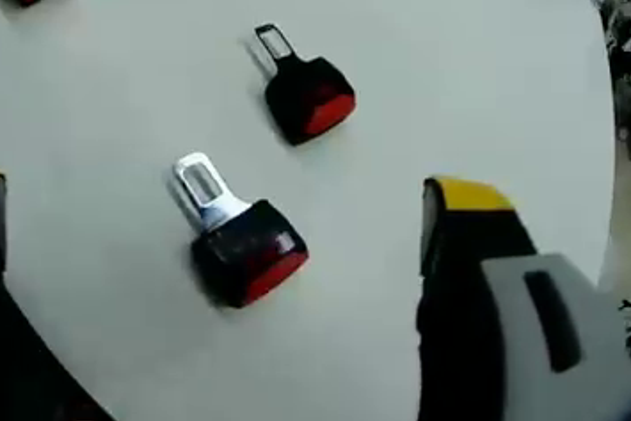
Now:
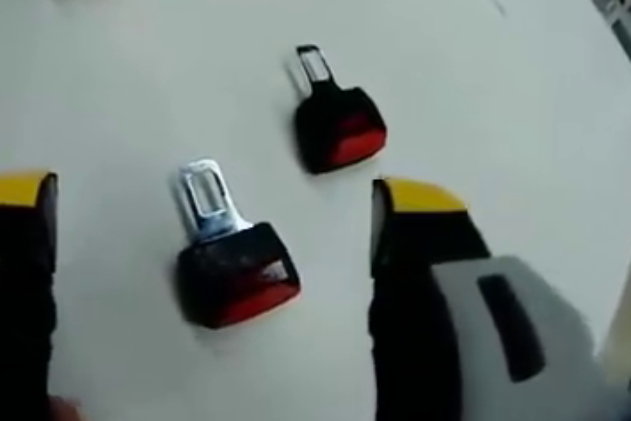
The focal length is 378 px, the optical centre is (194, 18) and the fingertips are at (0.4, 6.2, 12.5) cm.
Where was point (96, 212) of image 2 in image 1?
[96, 215]
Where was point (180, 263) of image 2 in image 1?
[195, 254]
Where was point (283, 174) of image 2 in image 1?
[266, 149]
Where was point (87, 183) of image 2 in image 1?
[82, 191]
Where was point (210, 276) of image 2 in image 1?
[228, 262]
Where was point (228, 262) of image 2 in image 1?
[241, 247]
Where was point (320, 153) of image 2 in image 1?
[296, 125]
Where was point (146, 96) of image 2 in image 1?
[120, 99]
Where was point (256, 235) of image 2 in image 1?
[259, 214]
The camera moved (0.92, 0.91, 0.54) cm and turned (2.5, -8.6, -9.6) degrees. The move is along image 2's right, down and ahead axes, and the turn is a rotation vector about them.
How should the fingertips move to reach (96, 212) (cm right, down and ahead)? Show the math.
In image 1: (96, 215)
Lens distortion: too large to triangulate
Depth ≈ 17.3 cm
Right of the camera ≈ -5.1 cm
Down from the camera ≈ 10.1 cm
Offset = (right, down, depth) - fingertips = (-5.1, 10.1, 17.3) - (0.4, 6.2, 12.5) = (-5.5, 3.9, 4.8) cm
Between the fingers? no
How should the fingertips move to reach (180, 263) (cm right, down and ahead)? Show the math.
In image 1: (195, 254)
Lens distortion: too large to triangulate
Depth ≈ 15.8 cm
Right of the camera ≈ -0.7 cm
Down from the camera ≈ 12.2 cm
Offset = (right, down, depth) - fingertips = (-0.7, 12.2, 15.8) - (0.4, 6.2, 12.5) = (-1.1, 6.0, 3.3) cm
Between the fingers? no
